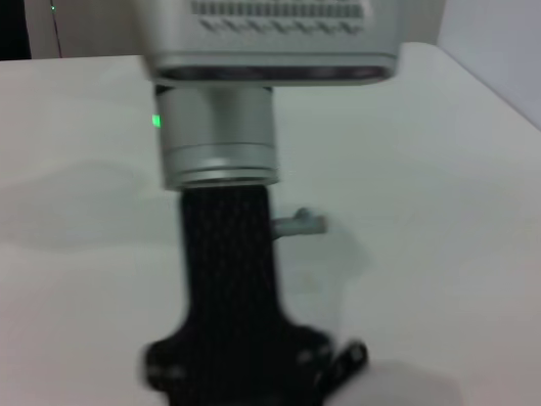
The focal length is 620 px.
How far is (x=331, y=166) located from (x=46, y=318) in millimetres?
284

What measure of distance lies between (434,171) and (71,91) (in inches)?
15.12

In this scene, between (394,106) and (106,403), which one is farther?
(394,106)

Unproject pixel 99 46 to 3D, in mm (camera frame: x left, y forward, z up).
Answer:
(493, 1794, 452)

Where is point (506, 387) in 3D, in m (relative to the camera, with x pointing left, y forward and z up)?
(-0.144, 0.382, -0.112)

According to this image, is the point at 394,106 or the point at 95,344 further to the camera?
the point at 394,106

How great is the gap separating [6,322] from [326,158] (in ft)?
1.020

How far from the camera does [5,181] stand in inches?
20.54

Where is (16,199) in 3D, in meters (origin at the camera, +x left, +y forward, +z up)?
(0.204, 0.502, 0.003)

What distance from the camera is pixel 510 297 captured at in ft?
1.461

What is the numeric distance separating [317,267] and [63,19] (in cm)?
151.7

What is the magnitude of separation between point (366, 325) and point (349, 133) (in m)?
0.258

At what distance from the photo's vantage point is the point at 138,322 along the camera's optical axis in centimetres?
40.5

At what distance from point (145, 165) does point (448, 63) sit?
0.418m

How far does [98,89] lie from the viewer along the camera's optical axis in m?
0.667

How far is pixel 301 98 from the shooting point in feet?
2.220

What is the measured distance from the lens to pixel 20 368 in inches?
14.59

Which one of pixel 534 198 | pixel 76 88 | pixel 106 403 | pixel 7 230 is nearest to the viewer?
pixel 106 403

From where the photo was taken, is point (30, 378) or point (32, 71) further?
point (32, 71)

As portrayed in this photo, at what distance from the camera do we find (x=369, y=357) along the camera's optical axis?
0.393 m

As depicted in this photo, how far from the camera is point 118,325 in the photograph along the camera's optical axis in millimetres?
402

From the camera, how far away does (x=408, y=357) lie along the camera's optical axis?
395 mm

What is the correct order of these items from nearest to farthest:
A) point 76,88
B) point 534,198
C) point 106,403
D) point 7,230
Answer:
point 106,403, point 7,230, point 534,198, point 76,88
